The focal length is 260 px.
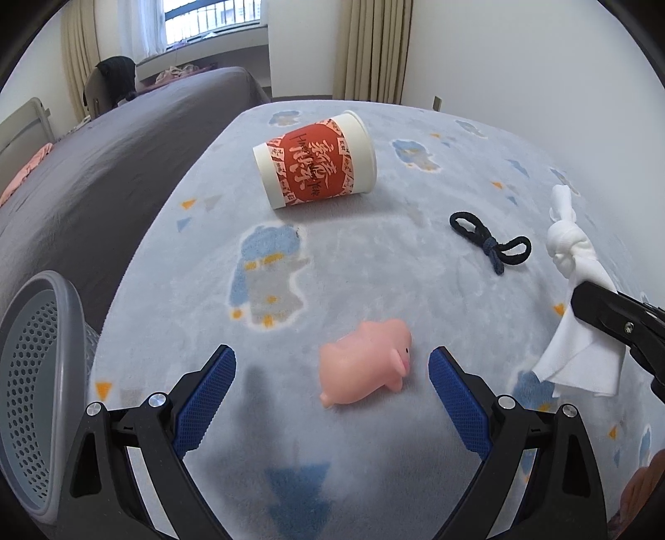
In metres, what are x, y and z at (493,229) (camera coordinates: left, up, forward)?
(-0.147, 0.044, 0.198)

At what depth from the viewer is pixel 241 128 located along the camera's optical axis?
0.319m

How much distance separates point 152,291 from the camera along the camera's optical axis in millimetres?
149

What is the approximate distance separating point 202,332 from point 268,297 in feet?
0.152

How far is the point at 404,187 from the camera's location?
0.226 metres

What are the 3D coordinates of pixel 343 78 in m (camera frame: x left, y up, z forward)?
(-0.075, 1.533, 1.515)

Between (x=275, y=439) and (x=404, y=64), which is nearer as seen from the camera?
(x=275, y=439)

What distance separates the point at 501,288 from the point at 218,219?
0.228 meters

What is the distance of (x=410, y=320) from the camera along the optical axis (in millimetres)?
144

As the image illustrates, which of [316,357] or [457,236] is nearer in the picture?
[316,357]

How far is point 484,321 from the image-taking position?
14.3 cm

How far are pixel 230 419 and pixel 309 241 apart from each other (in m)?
0.125

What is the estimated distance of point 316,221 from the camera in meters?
0.192

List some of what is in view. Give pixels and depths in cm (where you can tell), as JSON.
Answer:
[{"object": "pink rubber pig toy", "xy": [366, 359], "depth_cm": 9.9}, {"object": "black knotted hair tie", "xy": [491, 246]}, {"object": "red-and-white paper cup", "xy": [317, 164], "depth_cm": 16.2}, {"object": "dark grey cover", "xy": [103, 166]}, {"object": "grey perforated plastic basket", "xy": [33, 374]}]

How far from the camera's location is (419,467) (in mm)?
95

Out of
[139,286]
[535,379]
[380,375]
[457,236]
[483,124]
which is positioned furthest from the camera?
[483,124]

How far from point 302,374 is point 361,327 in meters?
0.042

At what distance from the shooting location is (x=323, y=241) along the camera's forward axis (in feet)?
0.589
